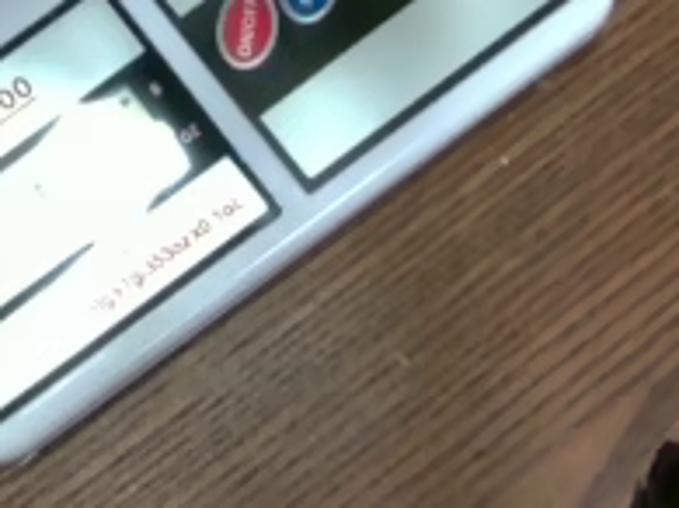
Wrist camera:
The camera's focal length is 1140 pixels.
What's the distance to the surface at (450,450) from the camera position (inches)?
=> It's 8.3 in away.
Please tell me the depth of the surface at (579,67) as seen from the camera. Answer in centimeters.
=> It's about 22.9 cm away.
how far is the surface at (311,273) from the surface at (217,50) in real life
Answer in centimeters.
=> Estimated: 4.5 cm.
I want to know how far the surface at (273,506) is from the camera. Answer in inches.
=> Somewhere near 8.2 in.
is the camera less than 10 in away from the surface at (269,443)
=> Yes
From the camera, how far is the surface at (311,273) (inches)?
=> 8.6 in from the camera.
